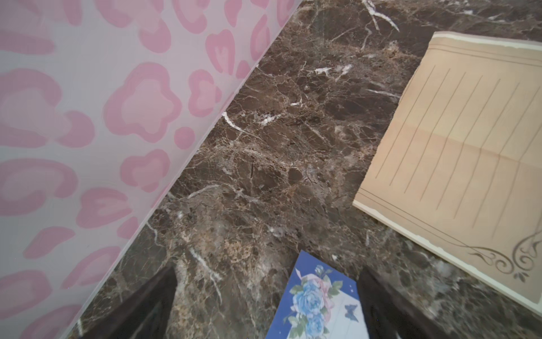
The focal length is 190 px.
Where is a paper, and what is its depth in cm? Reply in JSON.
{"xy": [452, 182], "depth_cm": 15.9}
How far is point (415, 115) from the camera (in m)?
0.19
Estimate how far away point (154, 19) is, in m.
0.21
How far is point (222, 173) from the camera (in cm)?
22.9
